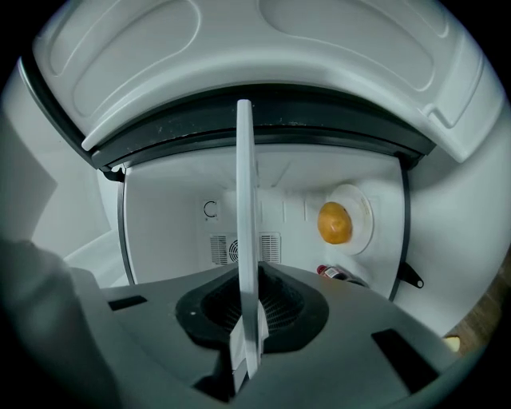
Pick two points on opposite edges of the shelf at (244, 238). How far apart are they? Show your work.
Physical size ≈ 1.2 cm
Edge pixels: (237, 238), (257, 238)
Apparent size = 257 - 237 = 20 px
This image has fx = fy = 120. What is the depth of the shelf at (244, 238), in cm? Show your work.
Depth = focal length * physical size / apparent size = 120 * 1.2 / 20 = 7.2 cm
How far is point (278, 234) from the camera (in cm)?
32.5
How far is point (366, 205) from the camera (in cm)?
17.9
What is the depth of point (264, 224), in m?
0.33
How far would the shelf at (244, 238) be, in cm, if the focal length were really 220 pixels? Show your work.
Depth = focal length * physical size / apparent size = 220 * 1.2 / 20 = 13.2 cm
